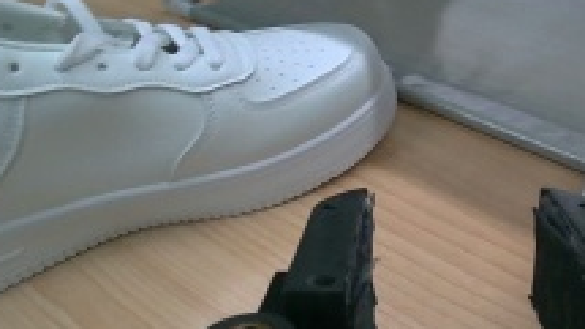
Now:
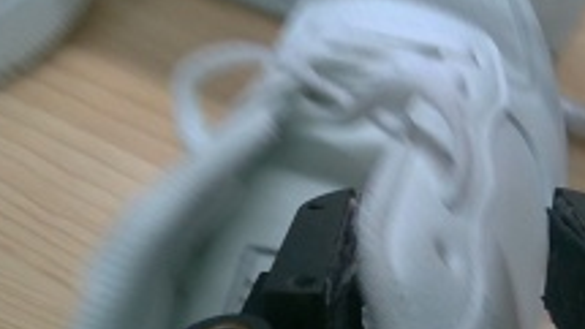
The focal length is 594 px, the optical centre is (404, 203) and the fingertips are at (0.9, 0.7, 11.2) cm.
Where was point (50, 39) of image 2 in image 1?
[359, 158]
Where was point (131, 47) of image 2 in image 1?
[420, 169]
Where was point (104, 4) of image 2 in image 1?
[393, 133]
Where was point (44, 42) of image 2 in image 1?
[356, 160]
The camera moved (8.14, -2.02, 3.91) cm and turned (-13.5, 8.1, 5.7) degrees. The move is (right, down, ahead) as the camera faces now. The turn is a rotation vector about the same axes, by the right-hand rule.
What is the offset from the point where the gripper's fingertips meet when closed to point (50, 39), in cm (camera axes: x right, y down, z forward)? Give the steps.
Match in image 1: (359, 158)
Lens distortion: small
Without the rotation = (359, 158) rotated by (13.5, -8.1, -5.7) degrees = (257, 19)
Parallax in x = 257 - 50 = 207 px
Pixels from centre = 257 - 404 = -147 px
Depth = (focal length * move right - pixels from centre * move ahead) / parallax = (594 * 8.14 - (-147) * 3.91) / 207 = (4835.16 - (-574.77)) / 207 = 5409.93 / 207 = 26.1 cm
Right of the camera ~ -15.7 cm
Down from the camera ~ -7.3 cm
Offset = (right, down, depth) - fingertips = (-15.7, -7.3, 26.1) - (0.9, 0.7, 11.2) = (-16.6, -8.0, 14.9) cm
Would closing now pinch that exact spot? no
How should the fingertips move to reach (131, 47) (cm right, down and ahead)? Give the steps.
Match in image 1: (420, 169)
Lens distortion: small
Without the rotation = (420, 169) rotated by (13.5, -8.1, -5.7) degrees = (323, 26)
Parallax in x = 323 - 131 = 192 px
Pixels from centre = 323 - 404 = -81 px
Depth = (focal length * move right - pixels from centre * move ahead) / parallax = (594 * 8.14 - (-81) * 3.91) / 192 = (4835.16 - (-316.71)) / 192 = 5151.87 / 192 = 26.8 cm
Right of the camera = (x - centre x) * depth / focal length = (131 - 404) * 26.8 / 594 = -12.3 cm
Down from the camera = (y - centre y) * depth / focal length = (47 - 203) * 26.8 / 594 = -7.0 cm
Offset = (right, down, depth) - fingertips = (-12.3, -7.0, 26.8) - (0.9, 0.7, 11.2) = (-13.2, -7.7, 15.6) cm
Would closing now pinch that exact spot? no
